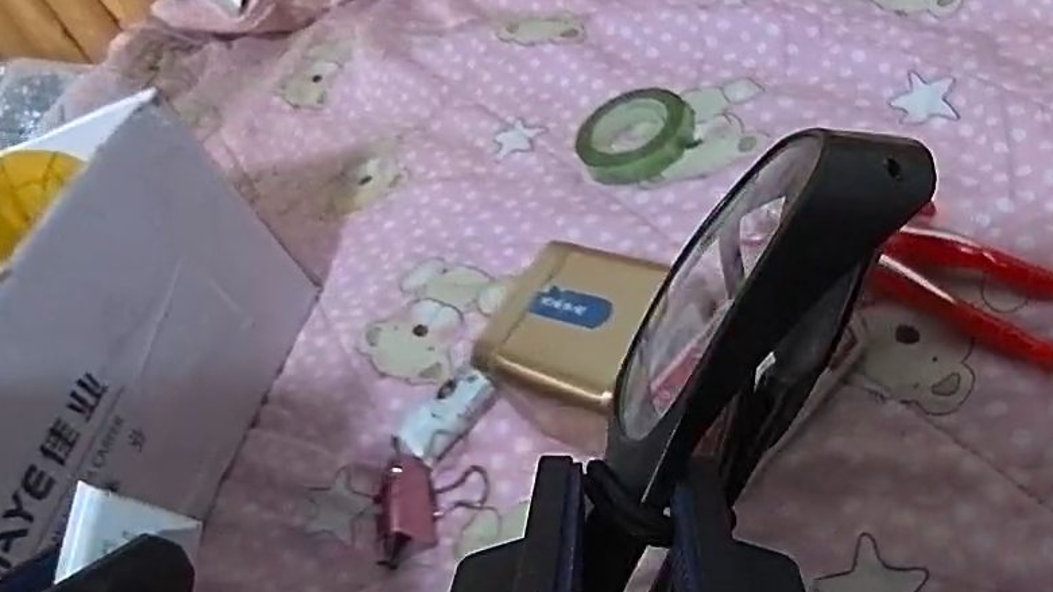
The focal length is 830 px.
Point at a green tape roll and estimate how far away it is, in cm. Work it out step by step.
Location: (638, 135)
Endpoints: (591, 173), (682, 96)
Apparent span = √((682 − 591)² + (173 − 96)²) = 119 px
True span ≈ 5.0 cm
Distance from the camera = focal length × true span ÷ apparent span = 830 × 5.0 ÷ 119 = 34.9 cm
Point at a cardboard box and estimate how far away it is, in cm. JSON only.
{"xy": [91, 312], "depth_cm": 25.0}
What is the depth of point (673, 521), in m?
0.108
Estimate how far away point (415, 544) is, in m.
0.247
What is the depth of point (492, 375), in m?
0.231
